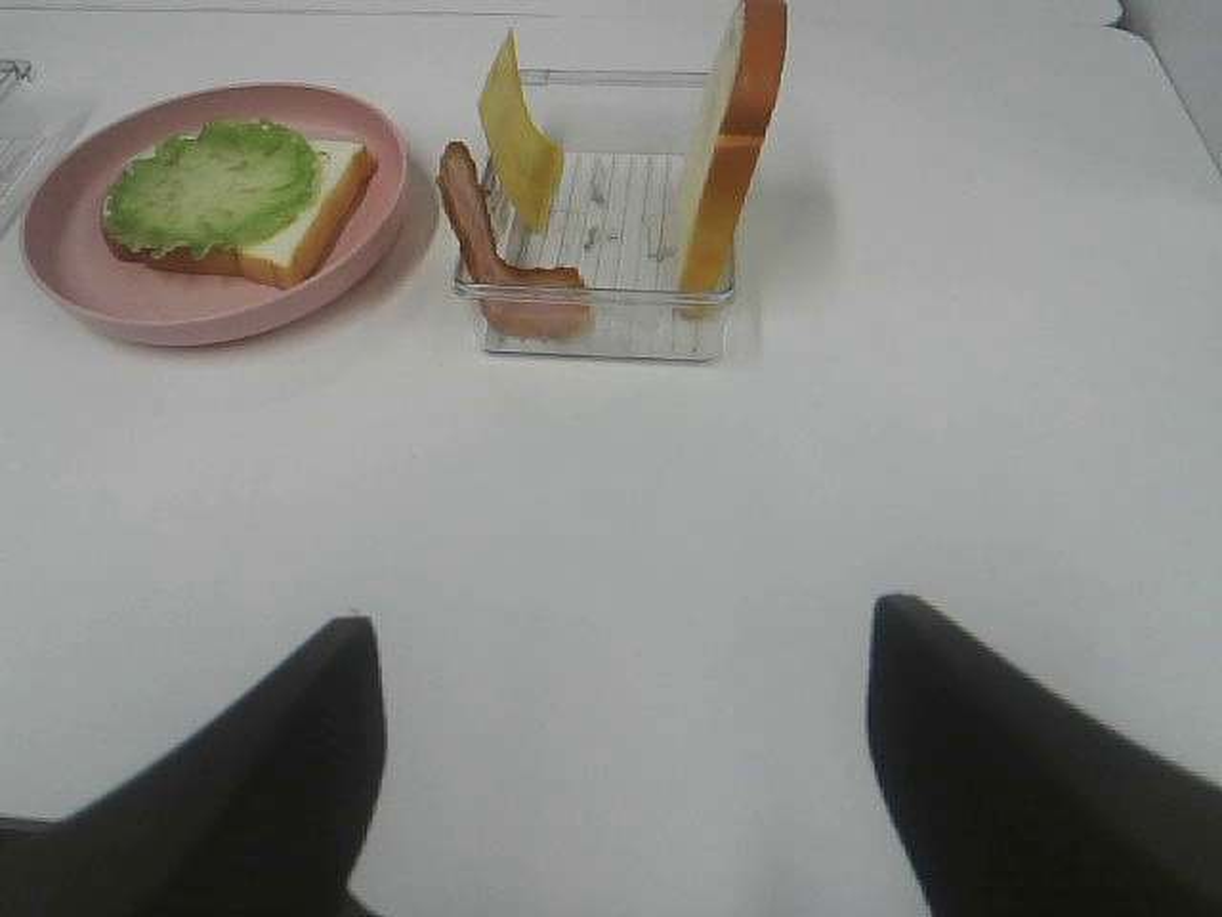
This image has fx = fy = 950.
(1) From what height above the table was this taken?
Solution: 34.9 cm
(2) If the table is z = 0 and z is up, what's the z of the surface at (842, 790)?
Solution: 0.0 cm
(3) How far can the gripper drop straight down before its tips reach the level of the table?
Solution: 23.6 cm
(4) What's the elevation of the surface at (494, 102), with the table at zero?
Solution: 6.8 cm
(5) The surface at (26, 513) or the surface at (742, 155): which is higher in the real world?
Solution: The surface at (742, 155)
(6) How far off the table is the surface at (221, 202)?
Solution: 2.6 cm
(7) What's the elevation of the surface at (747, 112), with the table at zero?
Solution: 11.6 cm
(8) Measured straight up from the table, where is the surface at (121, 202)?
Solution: 2.5 cm
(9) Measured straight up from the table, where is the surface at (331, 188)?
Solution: 2.5 cm
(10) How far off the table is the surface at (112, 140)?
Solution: 2.4 cm
